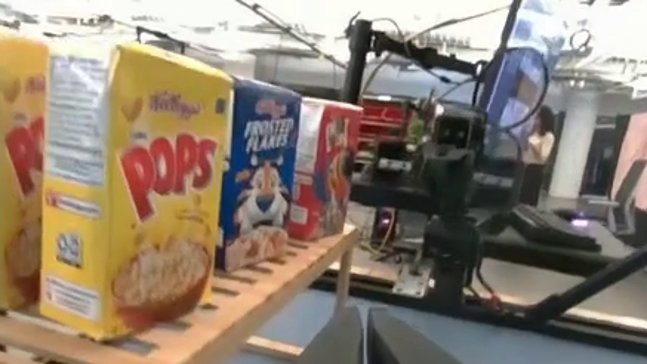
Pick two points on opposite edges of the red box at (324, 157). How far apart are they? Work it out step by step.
Actual size ≈ 11.8 cm
Edge pixels: (314, 238), (332, 103)
Apparent size = √((332 − 314)² + (238 − 103)²) = 136 px
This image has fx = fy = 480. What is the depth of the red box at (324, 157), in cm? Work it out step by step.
Distance from the camera = focal length × actual size ÷ apparent size = 480 × 11.8 ÷ 136 = 41.6 cm
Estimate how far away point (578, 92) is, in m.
4.78
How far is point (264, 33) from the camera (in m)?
5.38
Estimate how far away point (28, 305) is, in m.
0.23
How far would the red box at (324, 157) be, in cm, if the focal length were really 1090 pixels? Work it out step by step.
Distance from the camera = focal length × actual size ÷ apparent size = 1090 × 11.8 ÷ 136 = 94.6 cm
